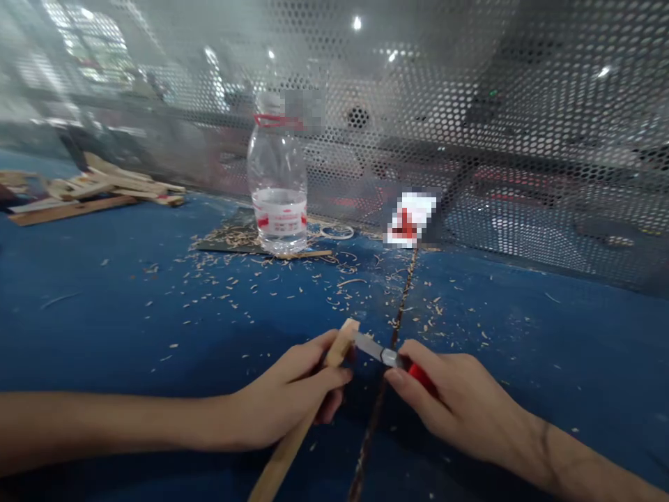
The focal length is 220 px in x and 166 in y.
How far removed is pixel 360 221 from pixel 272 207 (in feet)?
0.963

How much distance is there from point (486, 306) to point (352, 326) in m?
0.292

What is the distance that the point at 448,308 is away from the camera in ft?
1.145

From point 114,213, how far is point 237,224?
318mm

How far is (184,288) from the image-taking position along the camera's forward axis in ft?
1.202

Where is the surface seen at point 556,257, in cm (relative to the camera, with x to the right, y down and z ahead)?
(60.2, 2.2, 54.8)

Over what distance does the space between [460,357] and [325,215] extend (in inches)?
20.70

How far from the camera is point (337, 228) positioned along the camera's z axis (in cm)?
56.1

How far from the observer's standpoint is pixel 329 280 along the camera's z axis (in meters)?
0.390

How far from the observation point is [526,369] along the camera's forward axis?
0.272 metres

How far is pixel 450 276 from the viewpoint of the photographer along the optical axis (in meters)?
0.425

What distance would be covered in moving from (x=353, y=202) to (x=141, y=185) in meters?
0.639

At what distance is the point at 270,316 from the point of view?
1.046 ft

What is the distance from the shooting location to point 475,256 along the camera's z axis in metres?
0.504

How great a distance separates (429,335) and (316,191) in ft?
2.278

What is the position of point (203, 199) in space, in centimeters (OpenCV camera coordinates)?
(-39.3, -20.7, 68.8)

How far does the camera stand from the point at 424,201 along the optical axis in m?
0.482

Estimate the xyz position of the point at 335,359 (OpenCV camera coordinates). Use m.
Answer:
(0.001, 0.137, 0.204)
